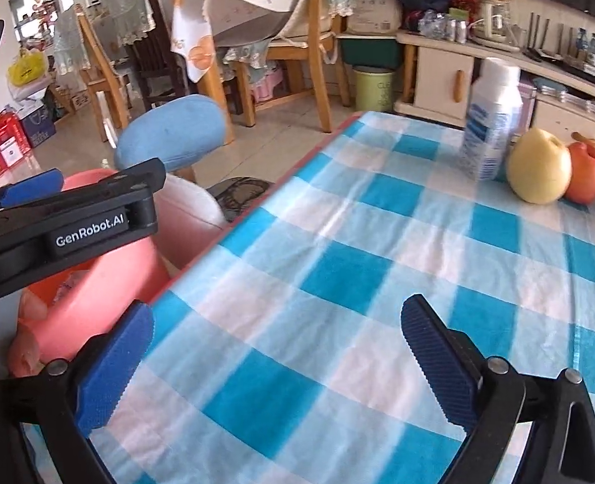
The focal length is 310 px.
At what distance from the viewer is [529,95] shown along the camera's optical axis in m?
0.875

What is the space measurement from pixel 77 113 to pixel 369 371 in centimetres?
353.5

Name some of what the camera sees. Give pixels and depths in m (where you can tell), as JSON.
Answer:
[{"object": "blue-and-white tablecloth", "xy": [332, 339], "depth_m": 0.198}, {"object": "red-orange fruit", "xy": [587, 175]}, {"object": "white-and-blue bottle", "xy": [491, 122], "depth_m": 0.251}]

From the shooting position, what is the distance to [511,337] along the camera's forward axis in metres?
0.177

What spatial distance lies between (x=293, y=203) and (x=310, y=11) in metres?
1.084

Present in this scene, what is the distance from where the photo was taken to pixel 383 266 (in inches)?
9.34

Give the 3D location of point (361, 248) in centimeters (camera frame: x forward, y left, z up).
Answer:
(25.3, -5.3, -0.5)

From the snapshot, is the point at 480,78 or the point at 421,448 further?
the point at 480,78

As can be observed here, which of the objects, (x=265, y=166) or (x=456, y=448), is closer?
(x=456, y=448)

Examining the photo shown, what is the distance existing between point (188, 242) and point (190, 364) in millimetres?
143

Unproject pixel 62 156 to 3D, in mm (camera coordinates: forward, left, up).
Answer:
(1667, 1661, 571)

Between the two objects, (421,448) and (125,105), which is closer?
(421,448)

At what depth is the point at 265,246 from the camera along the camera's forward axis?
0.260 m

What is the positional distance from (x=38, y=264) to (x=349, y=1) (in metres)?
1.463

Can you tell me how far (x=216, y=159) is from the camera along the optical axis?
1.295 m

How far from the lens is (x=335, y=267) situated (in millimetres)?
241

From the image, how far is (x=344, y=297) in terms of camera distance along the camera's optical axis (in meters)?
0.221

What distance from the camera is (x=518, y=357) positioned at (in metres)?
0.166
